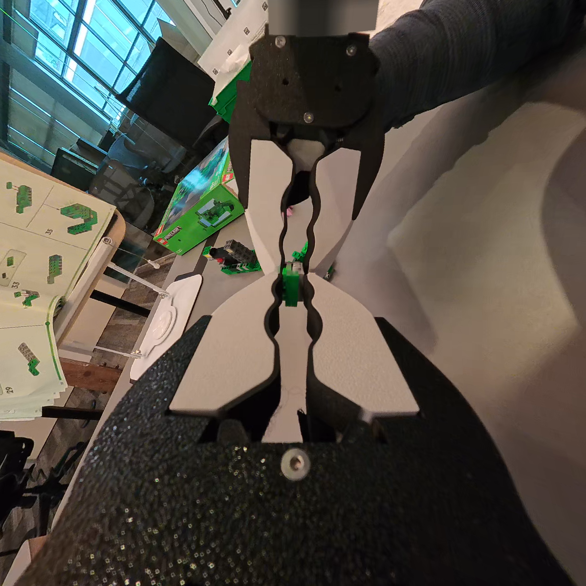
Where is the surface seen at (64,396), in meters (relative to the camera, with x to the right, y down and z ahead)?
(-2.739, 1.233, 2.944)

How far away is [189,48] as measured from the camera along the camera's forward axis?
11.035ft

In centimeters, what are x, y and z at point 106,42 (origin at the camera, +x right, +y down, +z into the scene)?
(-294.6, -394.8, 388.0)

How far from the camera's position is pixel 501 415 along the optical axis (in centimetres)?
15.6

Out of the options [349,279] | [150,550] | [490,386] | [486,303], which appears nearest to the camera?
[150,550]

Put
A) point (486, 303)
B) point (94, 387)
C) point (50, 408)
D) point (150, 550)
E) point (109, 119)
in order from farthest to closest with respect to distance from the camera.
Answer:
1. point (109, 119)
2. point (94, 387)
3. point (50, 408)
4. point (486, 303)
5. point (150, 550)

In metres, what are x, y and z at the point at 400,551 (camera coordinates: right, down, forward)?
(0.017, 0.041, 0.039)

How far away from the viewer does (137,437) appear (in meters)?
0.057

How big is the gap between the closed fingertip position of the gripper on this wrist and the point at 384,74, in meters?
0.177

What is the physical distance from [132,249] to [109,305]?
857mm

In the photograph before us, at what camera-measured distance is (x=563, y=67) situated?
22.8 cm

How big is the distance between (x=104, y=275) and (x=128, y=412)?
13.369 feet

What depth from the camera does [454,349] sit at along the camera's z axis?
187 mm

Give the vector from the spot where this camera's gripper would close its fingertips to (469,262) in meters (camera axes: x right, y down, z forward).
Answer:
(0.148, -0.016, 0.062)

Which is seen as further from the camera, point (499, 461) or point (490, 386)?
point (490, 386)

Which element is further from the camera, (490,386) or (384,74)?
(384,74)

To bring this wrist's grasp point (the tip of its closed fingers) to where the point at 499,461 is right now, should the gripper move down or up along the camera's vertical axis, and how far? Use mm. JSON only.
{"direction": "down", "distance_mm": 46}

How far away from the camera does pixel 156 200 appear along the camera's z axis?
293.9cm

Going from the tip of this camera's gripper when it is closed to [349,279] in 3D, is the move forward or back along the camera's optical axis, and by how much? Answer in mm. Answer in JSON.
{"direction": "forward", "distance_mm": 134}

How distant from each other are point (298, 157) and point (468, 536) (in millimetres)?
182

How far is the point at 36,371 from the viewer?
32.5 cm

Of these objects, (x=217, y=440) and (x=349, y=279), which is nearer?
(x=217, y=440)

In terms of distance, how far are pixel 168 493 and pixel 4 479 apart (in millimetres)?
1886

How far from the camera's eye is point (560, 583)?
3.9 centimetres

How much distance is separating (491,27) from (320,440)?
36.6cm

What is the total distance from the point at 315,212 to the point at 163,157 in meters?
3.938

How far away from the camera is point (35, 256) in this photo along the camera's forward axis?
0.373 metres
